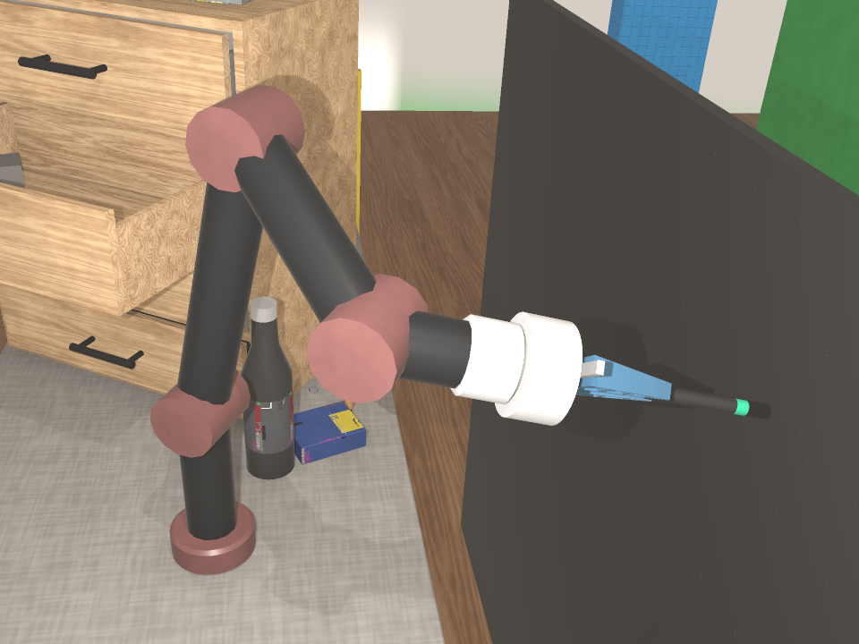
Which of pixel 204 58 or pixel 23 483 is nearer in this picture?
pixel 204 58

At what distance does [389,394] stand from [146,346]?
0.340m

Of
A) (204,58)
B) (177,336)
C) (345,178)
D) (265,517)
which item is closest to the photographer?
(204,58)

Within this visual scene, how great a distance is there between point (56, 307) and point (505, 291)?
0.878 m

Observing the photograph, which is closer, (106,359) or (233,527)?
(233,527)

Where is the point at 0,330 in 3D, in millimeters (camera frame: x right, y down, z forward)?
(-1507, 30, 3055)

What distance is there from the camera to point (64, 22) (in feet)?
3.226

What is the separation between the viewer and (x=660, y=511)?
3.457ft

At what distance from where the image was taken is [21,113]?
1167 millimetres

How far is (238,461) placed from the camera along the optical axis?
1.098m

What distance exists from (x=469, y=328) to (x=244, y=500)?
0.508 m

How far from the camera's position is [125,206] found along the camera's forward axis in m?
1.105

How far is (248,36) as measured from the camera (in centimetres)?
92.5

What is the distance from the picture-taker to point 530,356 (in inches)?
25.04

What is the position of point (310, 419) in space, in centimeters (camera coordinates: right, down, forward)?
(-15.6, 12.8, 113.5)

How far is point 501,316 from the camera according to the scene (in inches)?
71.11

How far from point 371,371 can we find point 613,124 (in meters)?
0.692
